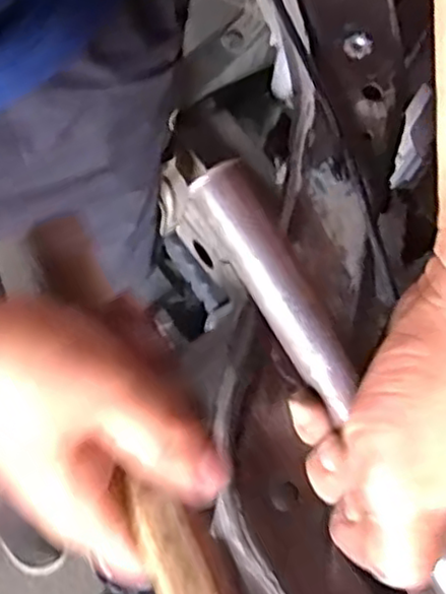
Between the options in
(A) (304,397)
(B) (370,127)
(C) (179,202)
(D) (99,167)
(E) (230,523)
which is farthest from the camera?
(C) (179,202)

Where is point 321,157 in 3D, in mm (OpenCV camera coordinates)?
(50, -70, 353)

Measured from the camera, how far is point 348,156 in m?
0.35

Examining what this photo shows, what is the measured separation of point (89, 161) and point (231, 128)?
0.794ft

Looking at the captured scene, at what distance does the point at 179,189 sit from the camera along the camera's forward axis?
0.69m

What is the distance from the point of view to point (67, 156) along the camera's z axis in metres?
0.53

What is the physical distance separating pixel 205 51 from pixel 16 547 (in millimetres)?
784

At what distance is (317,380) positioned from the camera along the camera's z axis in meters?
0.25

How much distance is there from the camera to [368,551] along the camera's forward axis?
0.23m

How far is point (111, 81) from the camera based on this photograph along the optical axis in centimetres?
48.9

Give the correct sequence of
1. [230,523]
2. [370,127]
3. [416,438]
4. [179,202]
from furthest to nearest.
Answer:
[179,202] > [370,127] > [230,523] > [416,438]

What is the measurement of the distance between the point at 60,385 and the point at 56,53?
0.915 feet

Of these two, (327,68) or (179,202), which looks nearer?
(327,68)

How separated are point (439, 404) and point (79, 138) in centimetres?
38.4

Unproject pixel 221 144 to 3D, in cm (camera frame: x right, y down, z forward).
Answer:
(-0.1, -16.1, 73.6)

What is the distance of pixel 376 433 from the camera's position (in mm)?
218

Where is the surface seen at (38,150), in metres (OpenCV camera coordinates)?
(-0.136, -0.107, 0.509)

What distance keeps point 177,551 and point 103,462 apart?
45 mm

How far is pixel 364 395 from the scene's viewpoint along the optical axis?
0.743 feet

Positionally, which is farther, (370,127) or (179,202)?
(179,202)

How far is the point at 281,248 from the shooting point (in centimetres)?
25.6

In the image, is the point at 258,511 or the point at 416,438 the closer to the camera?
the point at 416,438

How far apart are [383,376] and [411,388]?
0.01m
